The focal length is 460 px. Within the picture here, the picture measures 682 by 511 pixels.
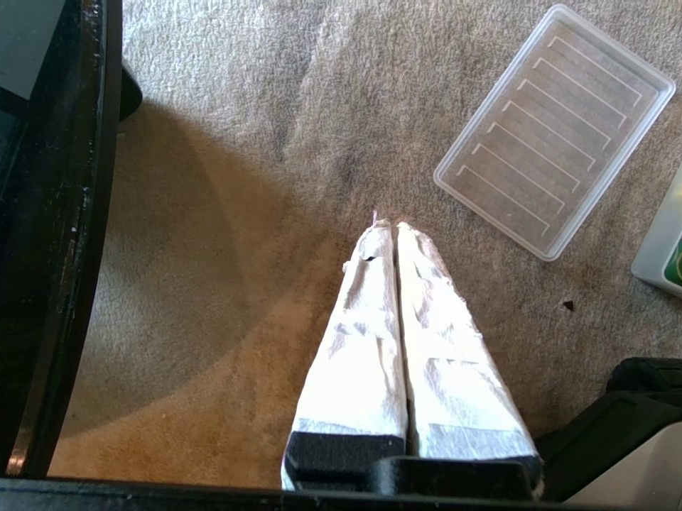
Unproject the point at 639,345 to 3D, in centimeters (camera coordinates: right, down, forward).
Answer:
(38.1, 11.5, 57.8)

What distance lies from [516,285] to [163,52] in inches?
21.57

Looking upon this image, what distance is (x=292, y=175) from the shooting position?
1.960 feet

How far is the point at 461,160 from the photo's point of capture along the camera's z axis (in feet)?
1.92

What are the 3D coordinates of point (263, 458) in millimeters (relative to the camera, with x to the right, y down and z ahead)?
(-102, 266, 599)

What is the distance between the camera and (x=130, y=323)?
60.9cm

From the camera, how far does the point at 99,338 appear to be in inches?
24.08

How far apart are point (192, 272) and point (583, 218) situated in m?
0.50

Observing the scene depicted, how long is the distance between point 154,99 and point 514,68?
1.523 feet

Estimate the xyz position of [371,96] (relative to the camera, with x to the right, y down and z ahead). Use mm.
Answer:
(38, -204, 594)

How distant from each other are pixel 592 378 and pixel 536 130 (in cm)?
32.5

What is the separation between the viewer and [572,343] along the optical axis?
0.58m

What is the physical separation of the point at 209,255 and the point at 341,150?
0.712 ft

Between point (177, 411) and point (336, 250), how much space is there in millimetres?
298

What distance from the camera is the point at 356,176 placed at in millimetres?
594

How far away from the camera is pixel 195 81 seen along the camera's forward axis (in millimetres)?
603

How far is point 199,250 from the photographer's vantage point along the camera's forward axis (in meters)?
0.60

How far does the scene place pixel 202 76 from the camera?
1.977ft
